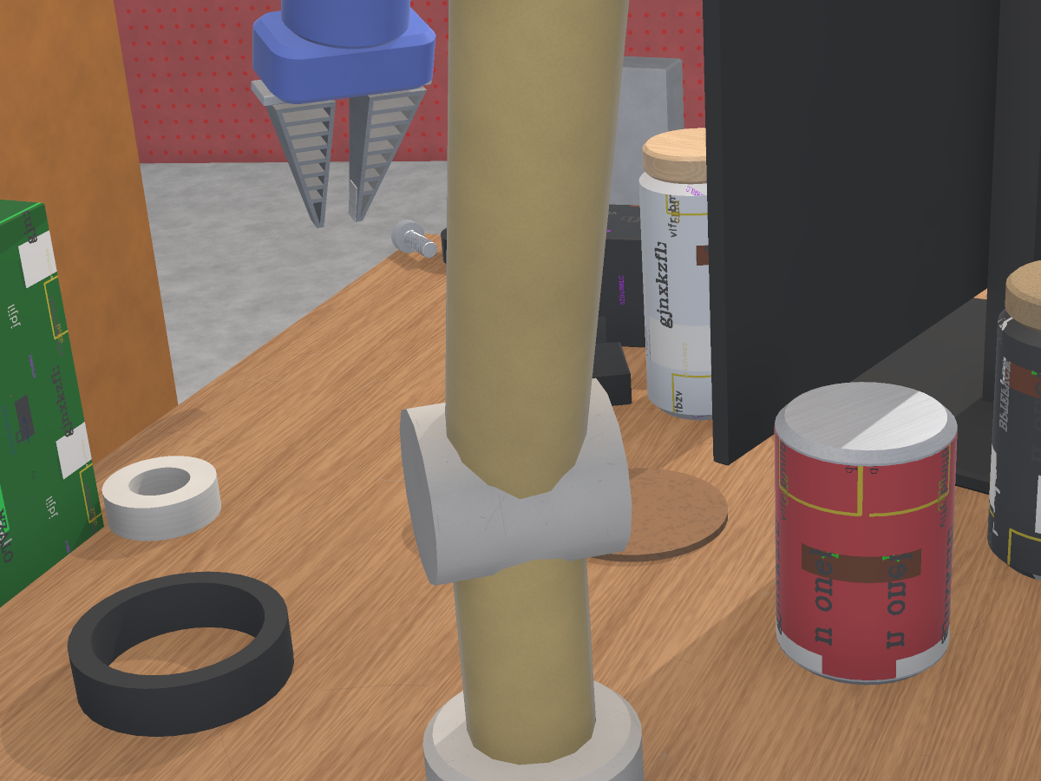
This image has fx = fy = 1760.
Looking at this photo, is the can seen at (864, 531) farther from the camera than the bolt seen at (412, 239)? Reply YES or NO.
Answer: NO
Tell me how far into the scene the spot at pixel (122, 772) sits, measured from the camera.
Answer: approx. 719 mm
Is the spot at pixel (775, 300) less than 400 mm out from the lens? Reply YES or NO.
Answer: NO
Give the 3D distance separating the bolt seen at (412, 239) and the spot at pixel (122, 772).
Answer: approx. 603 mm
